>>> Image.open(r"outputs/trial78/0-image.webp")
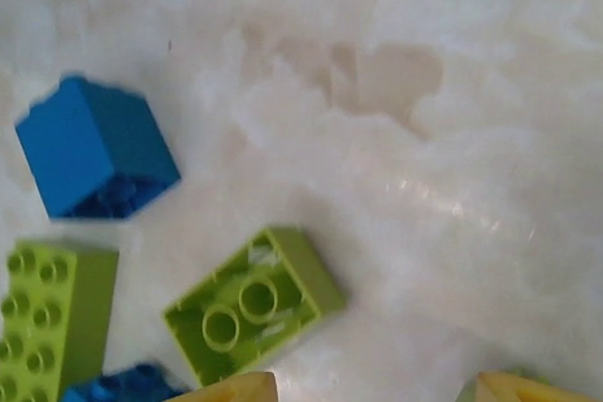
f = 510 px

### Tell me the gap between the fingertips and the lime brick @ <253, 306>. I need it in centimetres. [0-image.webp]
Measured at the fingertips, my distance to the lime brick @ <253, 306> is 7 cm.

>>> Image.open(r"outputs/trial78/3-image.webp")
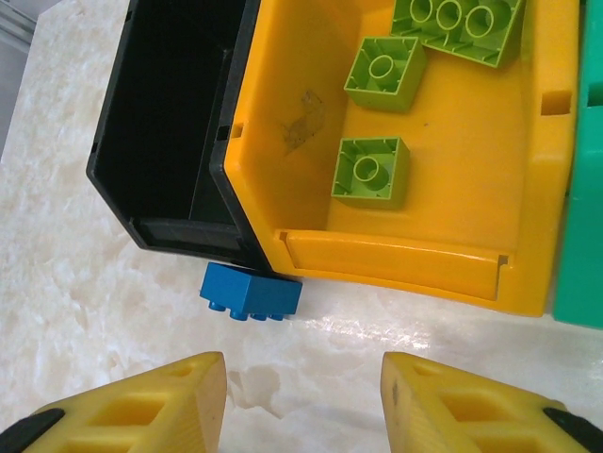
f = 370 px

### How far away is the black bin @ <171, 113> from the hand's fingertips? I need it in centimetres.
Straight-line range from the fingertips to the black bin @ <171, 113>: 23 cm.

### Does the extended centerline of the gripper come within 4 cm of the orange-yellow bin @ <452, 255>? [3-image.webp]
No.

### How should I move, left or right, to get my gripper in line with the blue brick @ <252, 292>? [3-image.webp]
Horizontally, the blue brick @ <252, 292> is offset from the gripper to the left.

